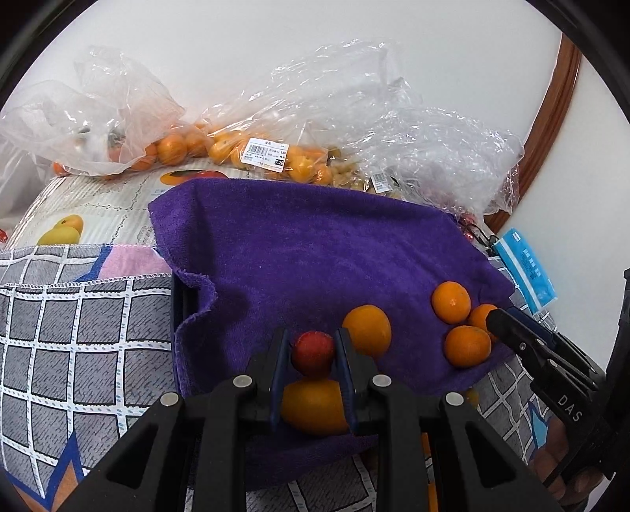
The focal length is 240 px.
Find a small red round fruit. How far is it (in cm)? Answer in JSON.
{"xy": [313, 353], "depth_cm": 10.5}
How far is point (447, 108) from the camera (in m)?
0.334
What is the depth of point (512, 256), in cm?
32.6
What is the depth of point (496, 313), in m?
0.134
